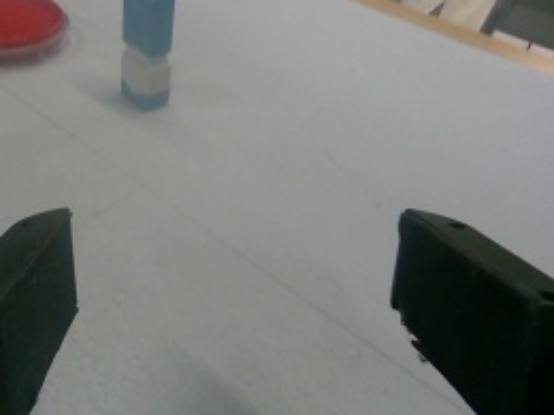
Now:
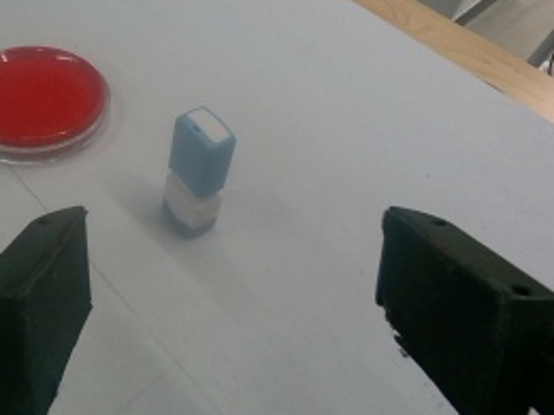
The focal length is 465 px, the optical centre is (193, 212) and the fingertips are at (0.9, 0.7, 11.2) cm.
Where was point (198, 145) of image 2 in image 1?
out of view
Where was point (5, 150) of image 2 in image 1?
out of view
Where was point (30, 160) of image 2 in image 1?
[1, 66]
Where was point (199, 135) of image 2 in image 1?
out of view
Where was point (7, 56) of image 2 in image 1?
out of view
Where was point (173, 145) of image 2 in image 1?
[124, 12]
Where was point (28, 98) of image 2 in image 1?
out of view
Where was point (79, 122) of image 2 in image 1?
[43, 33]
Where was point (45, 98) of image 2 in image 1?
[11, 20]
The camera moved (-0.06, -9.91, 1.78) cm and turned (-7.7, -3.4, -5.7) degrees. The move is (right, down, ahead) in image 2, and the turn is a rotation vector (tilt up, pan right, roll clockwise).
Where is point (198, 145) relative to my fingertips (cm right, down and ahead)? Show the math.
Match in image 1: out of view, so can't triangulate
Depth by eye ≈ 17.6 cm
Right of the camera = (x − centre x) × depth / focal length = (198 − 193) × 17.6 / 465 = 0.2 cm
Down from the camera = (y − centre y) × depth / focal length = (145 − 212) × 17.6 / 465 = -2.5 cm
Offset = (right, down, depth) − fingertips = (0.2, -2.5, 17.6) − (0.9, 0.7, 11.2) = (-0.7, -3.2, 6.4) cm
Would closing now pinch that exact spot? no
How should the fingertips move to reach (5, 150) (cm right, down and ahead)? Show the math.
Match in image 1: out of view, so can't triangulate
Depth by eye ≈ 22.2 cm
Right of the camera = (x − centre x) × depth / focal length = (5 − 193) × 22.2 / 465 = -9.0 cm
Down from the camera = (y − centre y) × depth / focal length = (150 − 212) × 22.2 / 465 = -3.0 cm
Offset = (right, down, depth) − fingertips = (-9.0, -3.0, 22.2) − (0.9, 0.7, 11.2) = (-9.9, -3.7, 11.0) cm
Would closing now pinch that exact spot? no
